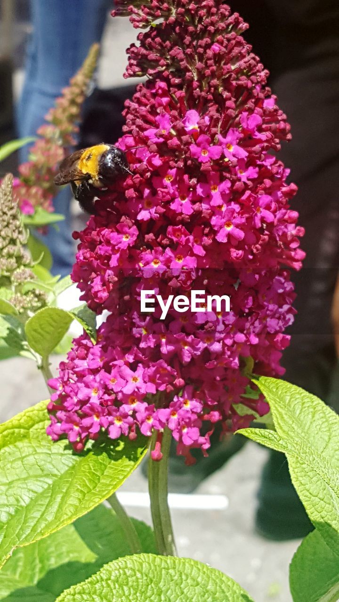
What's the depth to point x=197, y=109? Round it.
About 10 inches.
How far from the camera would you say the bumblebee is? Round it.
About 10 inches.
Guess how far the flower stalk at x=161, y=495 is from the lens. Round it.
About 11 inches.
distance camera point x=158, y=442
Round it.
About 10 inches.
